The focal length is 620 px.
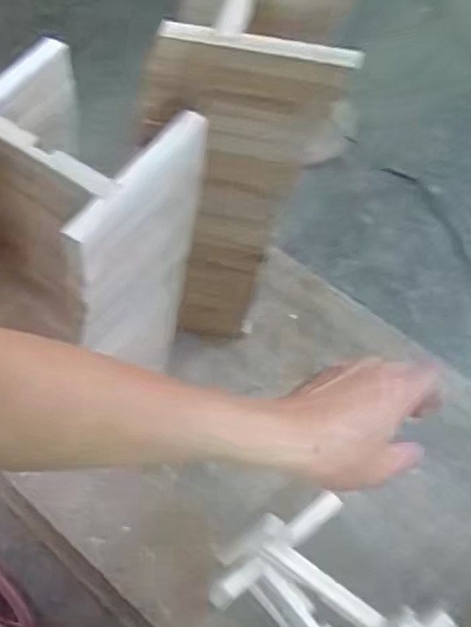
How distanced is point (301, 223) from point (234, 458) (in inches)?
44.73

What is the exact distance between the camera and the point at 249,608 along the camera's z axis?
665mm

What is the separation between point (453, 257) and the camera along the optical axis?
4.948ft

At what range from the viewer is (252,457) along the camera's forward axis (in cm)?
41.4

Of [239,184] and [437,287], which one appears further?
[437,287]

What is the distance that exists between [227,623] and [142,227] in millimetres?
440

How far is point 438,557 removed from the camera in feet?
2.43

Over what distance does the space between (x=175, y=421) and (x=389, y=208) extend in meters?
1.26

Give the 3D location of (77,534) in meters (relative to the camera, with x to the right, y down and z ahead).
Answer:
(-0.181, 0.254, 0.675)

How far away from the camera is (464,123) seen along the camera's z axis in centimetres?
188.5

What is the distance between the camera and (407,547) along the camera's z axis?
0.74m

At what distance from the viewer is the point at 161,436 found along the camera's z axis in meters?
0.40

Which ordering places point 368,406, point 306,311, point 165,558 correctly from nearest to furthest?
point 368,406
point 165,558
point 306,311

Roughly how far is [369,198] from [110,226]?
1.21m

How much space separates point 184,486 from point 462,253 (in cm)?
102.3

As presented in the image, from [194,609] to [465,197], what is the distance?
4.034ft

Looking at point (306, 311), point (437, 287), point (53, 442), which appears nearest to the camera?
point (53, 442)

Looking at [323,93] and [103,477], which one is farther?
[103,477]

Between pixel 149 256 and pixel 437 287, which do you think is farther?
pixel 437 287

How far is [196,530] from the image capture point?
0.70m

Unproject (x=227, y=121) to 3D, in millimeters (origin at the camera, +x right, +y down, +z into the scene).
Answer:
(-11, -160, 549)

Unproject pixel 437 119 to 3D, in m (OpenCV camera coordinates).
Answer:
(0.526, -0.518, 1.873)

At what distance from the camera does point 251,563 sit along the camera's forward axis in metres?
0.59
